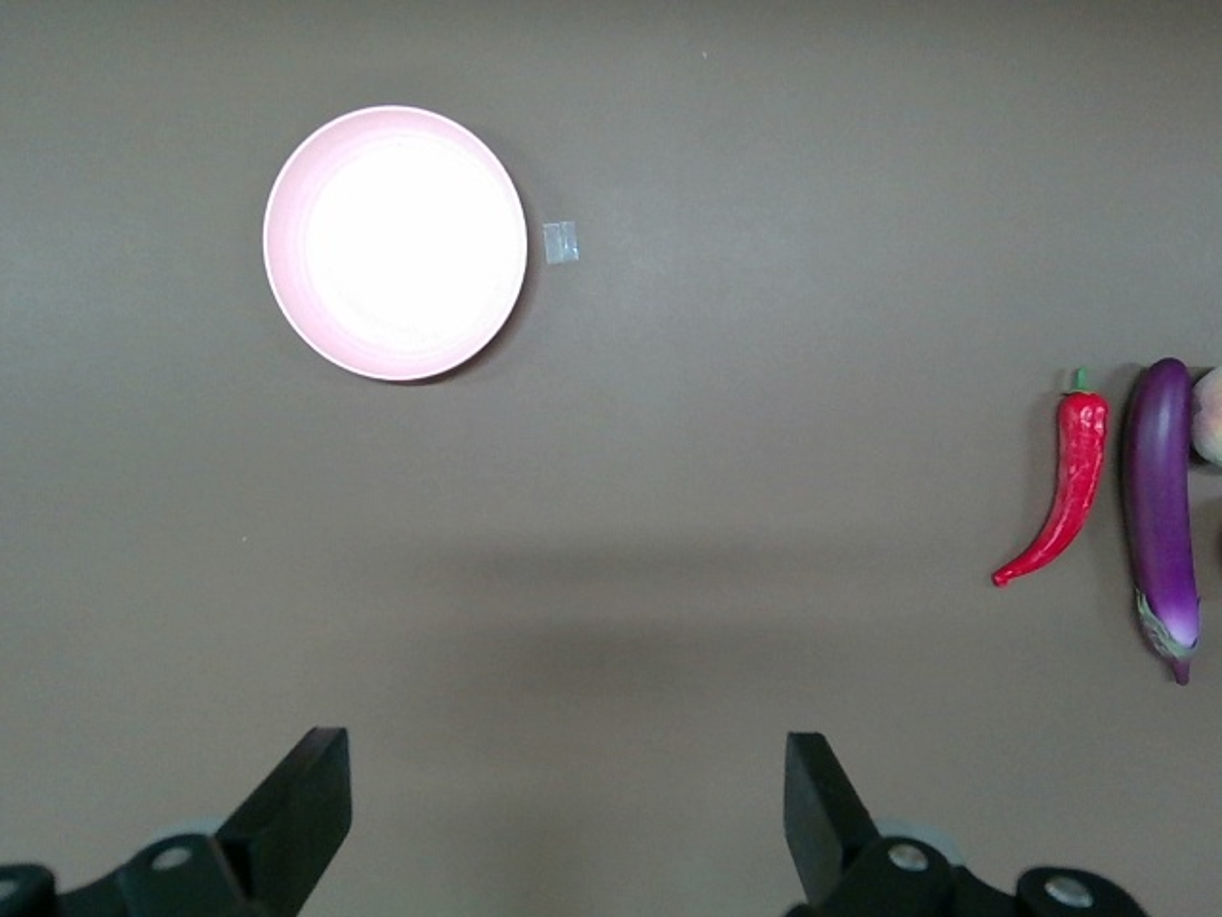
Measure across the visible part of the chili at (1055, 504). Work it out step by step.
Real size ≈ 14.2 cm
Edges: (1029, 572), (1099, 394)
Size in pixels = √((1099 - 1029)² + (572 - 394)²) = 191 px
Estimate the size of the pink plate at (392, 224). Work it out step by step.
Real size ≈ 19.7 cm
Edges: (395, 107), (395, 379)
Size in pixels = 379 - 107 = 272 px
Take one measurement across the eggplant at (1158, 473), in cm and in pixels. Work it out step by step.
Real size ≈ 22.5 cm
Edges: (1155, 364), (1164, 656)
Size in pixels = √((1164 - 1155)² + (656 - 364)²) = 292 px
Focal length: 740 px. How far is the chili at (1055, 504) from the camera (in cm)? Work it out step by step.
Depth = focal length · real size / size in pixels = 740 · 14.2 / 191 = 55.0 cm
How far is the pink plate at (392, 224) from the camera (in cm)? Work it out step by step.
Depth = focal length · real size / size in pixels = 740 · 19.7 / 272 = 53.6 cm
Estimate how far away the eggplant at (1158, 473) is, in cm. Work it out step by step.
Depth = focal length · real size / size in pixels = 740 · 22.5 / 292 = 57.0 cm
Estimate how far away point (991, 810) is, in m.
0.599
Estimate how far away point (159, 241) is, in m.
0.576
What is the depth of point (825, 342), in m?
0.564
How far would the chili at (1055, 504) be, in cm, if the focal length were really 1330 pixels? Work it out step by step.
Depth = focal length · real size / size in pixels = 1330 · 14.2 / 191 = 98.9 cm
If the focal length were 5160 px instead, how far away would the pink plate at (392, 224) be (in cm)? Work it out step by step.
Depth = focal length · real size / size in pixels = 5160 · 19.7 / 272 = 373.7 cm
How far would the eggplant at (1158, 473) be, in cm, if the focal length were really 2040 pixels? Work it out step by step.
Depth = focal length · real size / size in pixels = 2040 · 22.5 / 292 = 157.2 cm
